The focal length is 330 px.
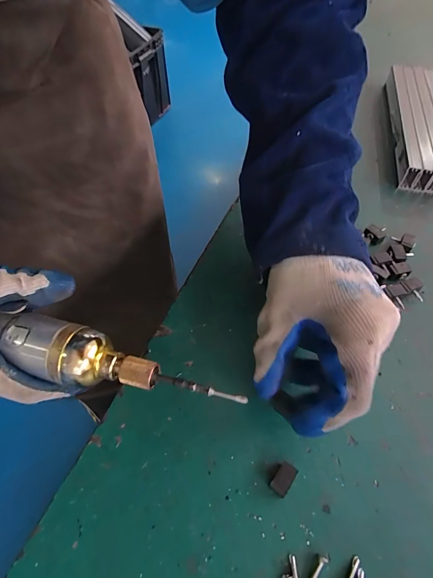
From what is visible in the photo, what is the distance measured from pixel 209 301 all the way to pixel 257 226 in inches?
3.75

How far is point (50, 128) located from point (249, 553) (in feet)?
1.298

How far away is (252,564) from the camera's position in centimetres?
19.0

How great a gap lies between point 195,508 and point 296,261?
0.555 feet

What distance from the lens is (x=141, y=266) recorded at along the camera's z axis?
0.534 meters

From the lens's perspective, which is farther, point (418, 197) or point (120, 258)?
point (120, 258)

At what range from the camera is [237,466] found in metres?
0.222

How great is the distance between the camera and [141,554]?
0.631 feet

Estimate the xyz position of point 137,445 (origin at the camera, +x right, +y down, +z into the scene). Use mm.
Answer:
(-56, 110, 229)

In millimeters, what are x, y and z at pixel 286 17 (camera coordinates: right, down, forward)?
(48, -184, 234)

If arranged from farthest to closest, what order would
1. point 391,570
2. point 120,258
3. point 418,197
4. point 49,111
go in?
1. point 120,258
2. point 418,197
3. point 49,111
4. point 391,570

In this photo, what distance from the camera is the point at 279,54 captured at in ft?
0.784

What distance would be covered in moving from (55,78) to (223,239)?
0.678 feet

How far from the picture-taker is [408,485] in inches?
8.53

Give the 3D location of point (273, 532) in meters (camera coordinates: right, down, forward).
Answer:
(0.036, 0.152, 0.200)

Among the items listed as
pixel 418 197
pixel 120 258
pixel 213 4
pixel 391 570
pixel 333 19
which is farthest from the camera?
pixel 120 258

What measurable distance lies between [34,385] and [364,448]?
23.0 centimetres

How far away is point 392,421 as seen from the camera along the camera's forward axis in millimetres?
241

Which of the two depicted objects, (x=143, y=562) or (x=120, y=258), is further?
(x=120, y=258)

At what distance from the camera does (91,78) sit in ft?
1.102

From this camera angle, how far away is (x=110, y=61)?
0.361 meters

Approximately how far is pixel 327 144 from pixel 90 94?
0.833 feet

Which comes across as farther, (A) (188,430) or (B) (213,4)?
(B) (213,4)
